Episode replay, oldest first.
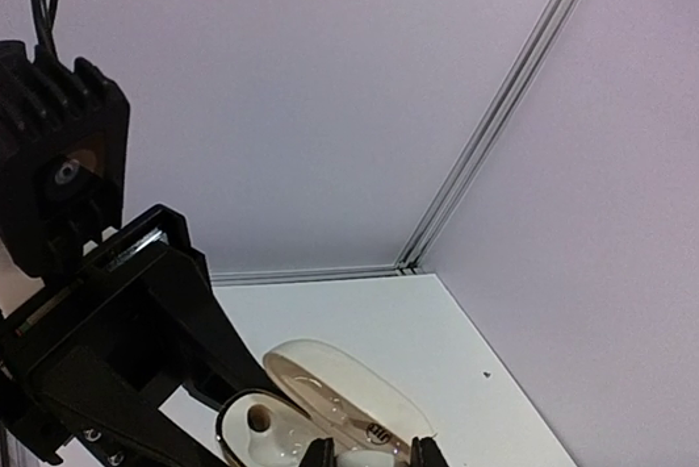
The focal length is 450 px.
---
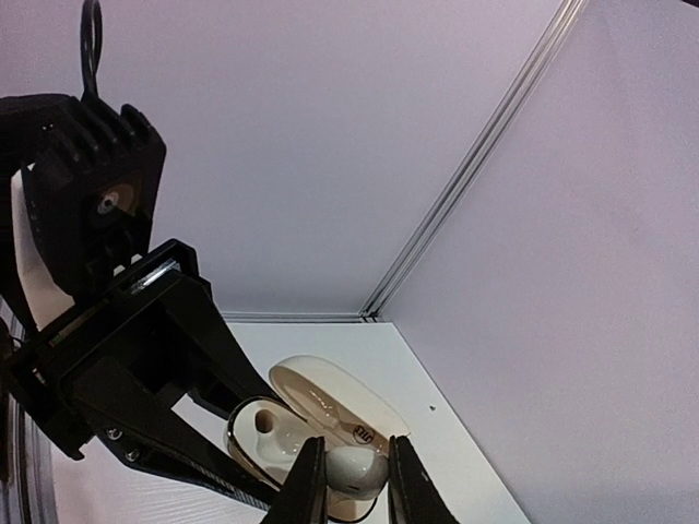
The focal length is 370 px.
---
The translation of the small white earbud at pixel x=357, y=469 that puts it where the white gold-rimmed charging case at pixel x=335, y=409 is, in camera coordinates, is 6 millimeters to the left, 5 millimeters up and 28 millimeters forward.
